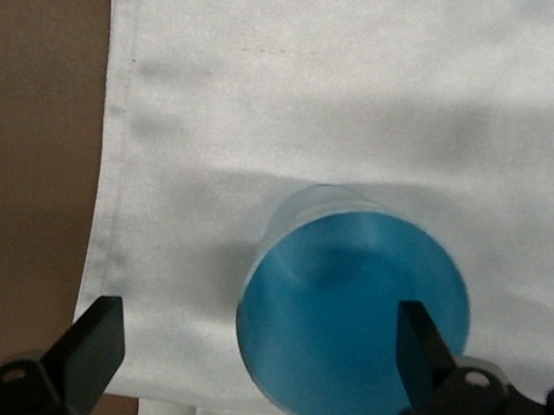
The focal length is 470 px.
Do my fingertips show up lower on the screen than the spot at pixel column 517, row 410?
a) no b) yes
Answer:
a
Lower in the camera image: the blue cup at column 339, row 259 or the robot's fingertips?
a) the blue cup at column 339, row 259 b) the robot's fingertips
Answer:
b
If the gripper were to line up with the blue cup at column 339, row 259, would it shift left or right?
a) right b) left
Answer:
a
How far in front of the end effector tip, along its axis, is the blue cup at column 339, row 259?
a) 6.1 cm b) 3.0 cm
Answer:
a
